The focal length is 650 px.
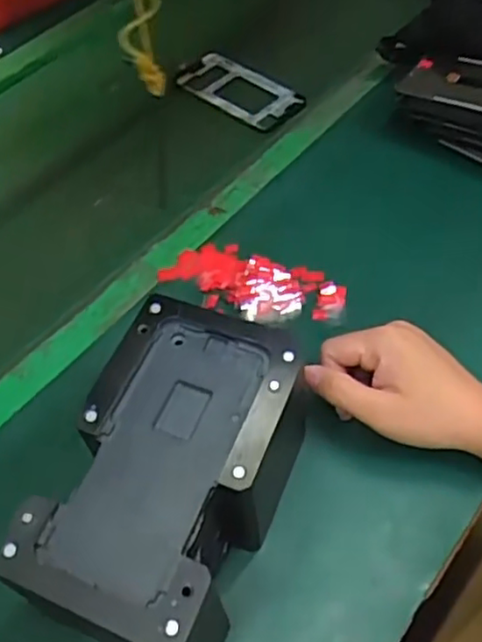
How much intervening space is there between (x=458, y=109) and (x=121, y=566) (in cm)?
49.6

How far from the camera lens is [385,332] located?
0.447 meters

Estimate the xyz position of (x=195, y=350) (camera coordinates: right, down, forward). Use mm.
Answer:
(-29, 18, 410)

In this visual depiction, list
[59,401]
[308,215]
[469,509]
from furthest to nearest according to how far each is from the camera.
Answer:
[308,215] → [59,401] → [469,509]

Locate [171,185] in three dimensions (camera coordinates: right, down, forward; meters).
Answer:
(-0.072, -0.140, 0.660)

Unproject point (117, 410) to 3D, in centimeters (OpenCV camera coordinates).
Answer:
(-7.3, 5.2, 38.4)

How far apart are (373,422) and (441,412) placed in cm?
4.4

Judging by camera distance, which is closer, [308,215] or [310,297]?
[310,297]

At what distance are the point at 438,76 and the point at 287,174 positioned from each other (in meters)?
0.173

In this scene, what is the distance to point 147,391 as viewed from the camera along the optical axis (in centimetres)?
39.3

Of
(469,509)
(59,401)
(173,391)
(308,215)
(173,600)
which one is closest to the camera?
(173,600)

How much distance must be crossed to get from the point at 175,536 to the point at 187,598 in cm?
3.3

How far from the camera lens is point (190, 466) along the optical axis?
364 millimetres

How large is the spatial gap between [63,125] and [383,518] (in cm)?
60.3

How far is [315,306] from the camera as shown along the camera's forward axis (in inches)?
21.25

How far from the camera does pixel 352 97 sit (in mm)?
733

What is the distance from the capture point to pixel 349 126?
2.199 feet

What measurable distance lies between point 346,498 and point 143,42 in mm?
319

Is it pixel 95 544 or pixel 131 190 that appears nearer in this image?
pixel 95 544

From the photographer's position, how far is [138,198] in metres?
0.669

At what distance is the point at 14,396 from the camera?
0.511m

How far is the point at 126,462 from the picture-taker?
14.42 inches

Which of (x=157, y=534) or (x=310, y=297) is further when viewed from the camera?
(x=310, y=297)
